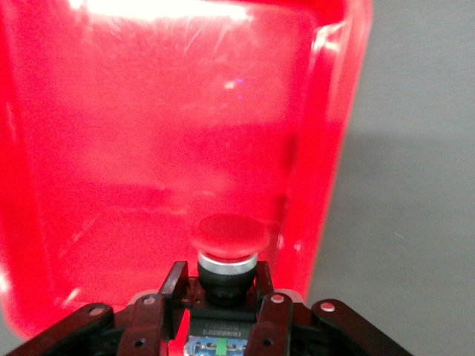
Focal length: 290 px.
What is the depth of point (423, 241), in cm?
26.2
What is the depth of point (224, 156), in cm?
23.4
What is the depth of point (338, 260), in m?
0.270
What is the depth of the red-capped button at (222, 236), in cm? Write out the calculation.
Actual size ≈ 3.7 cm
Edges: (192, 236), (269, 236)
Size in the image = 269 - 192 = 77 px
Distance from the camera = focal length × actual size / size in the image = 290 × 3.7 / 77 = 13.9 cm
